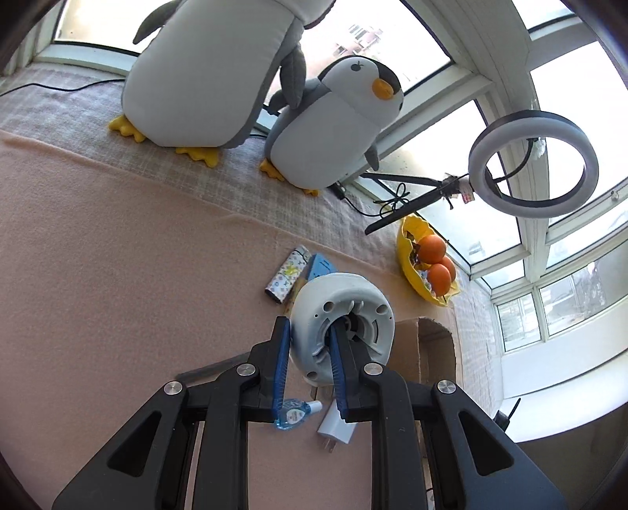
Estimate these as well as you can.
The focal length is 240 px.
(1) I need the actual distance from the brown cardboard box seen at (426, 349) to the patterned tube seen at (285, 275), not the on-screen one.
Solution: about 34.0 centimetres
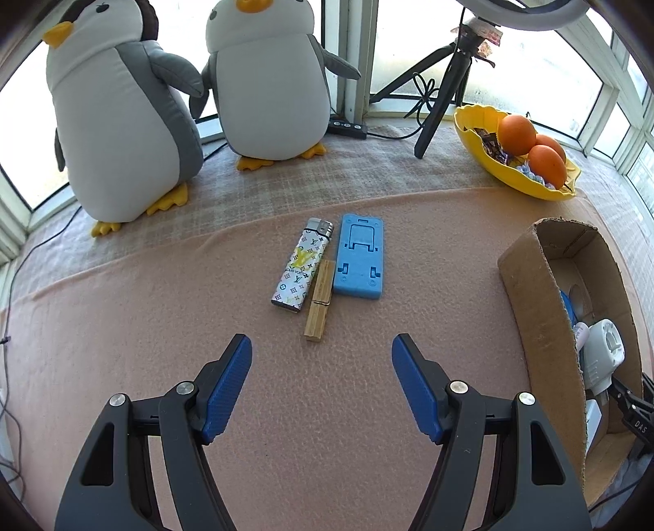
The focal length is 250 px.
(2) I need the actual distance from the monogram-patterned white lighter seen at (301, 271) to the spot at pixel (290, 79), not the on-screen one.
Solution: about 17.9 centimetres
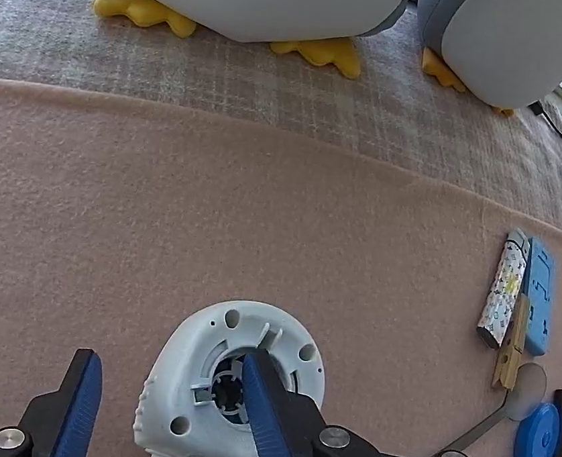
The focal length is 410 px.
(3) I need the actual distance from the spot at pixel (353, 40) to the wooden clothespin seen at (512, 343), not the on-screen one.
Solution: about 21.0 centimetres
